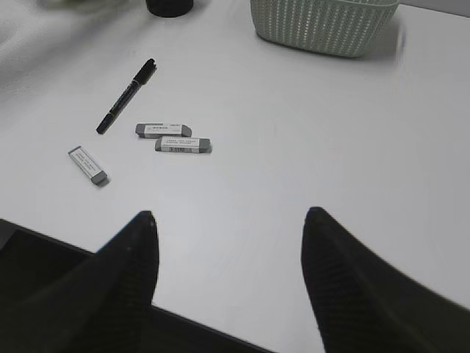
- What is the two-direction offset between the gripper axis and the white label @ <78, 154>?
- 16.6 centimeters to the left, then 8.5 centimeters down
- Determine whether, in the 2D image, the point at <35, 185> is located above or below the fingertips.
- above
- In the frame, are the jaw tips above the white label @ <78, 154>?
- no
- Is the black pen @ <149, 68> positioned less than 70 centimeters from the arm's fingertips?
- yes
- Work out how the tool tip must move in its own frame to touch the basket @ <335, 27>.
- 14.1 centimeters to the right, then 3.8 centimeters up, then 40.0 centimeters forward
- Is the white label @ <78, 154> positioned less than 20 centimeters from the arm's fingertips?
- no
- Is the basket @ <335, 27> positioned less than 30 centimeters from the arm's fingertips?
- no
